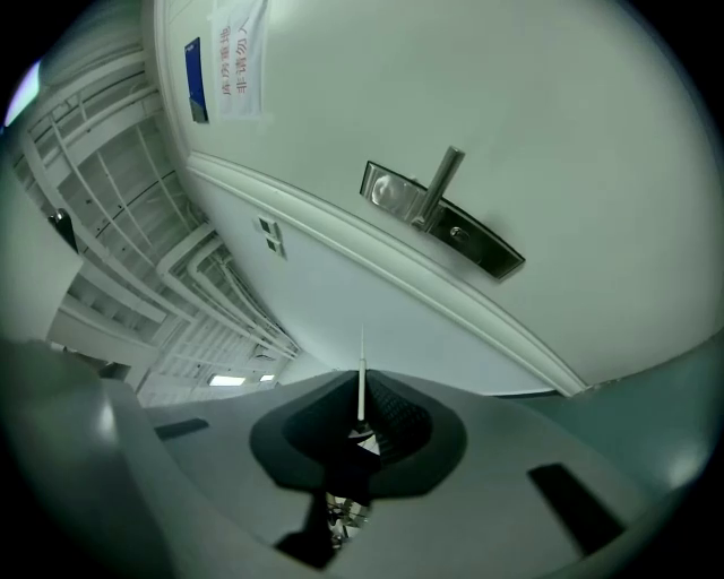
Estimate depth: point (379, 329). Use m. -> 0.762 m.
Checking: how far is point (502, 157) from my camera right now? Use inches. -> 6.3 in.
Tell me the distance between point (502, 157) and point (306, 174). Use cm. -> 36.8 cm.
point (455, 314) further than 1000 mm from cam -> No.
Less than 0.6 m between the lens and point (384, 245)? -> Yes.
